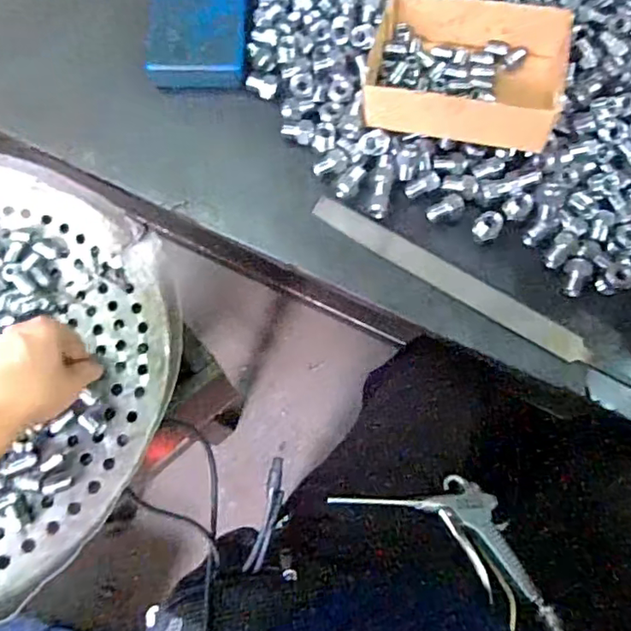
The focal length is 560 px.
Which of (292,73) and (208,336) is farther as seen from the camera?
(208,336)

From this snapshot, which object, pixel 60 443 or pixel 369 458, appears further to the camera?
pixel 369 458

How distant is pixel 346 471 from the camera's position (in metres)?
0.597

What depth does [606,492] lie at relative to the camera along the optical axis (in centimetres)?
55.9

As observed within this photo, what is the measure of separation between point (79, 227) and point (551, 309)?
0.439m

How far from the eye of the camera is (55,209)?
1.760 ft

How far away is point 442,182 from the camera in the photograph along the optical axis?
1.583ft

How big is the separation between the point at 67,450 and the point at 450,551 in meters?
0.355

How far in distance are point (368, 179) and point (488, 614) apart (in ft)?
1.320

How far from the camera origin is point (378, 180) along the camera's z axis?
478 mm

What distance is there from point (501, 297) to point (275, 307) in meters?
0.627

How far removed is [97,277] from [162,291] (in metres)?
0.069

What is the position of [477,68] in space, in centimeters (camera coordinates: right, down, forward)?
(14.5, -22.1, 46.7)

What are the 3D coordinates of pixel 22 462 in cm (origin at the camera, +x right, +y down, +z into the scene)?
(-23.6, 11.6, 47.9)

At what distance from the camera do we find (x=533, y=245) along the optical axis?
47.2cm

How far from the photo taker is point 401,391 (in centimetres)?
62.9

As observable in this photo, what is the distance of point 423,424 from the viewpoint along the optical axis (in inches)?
24.41

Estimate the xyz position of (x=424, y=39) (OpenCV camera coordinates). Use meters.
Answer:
(0.103, -0.260, 0.493)

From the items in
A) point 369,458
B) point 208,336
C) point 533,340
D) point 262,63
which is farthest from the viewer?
point 208,336

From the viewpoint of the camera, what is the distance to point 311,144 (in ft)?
1.614

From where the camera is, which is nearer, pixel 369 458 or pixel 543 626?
pixel 543 626

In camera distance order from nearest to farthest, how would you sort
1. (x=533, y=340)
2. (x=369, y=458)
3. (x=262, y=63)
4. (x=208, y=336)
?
(x=533, y=340)
(x=262, y=63)
(x=369, y=458)
(x=208, y=336)

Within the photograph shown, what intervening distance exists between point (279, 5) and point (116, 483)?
0.461 meters
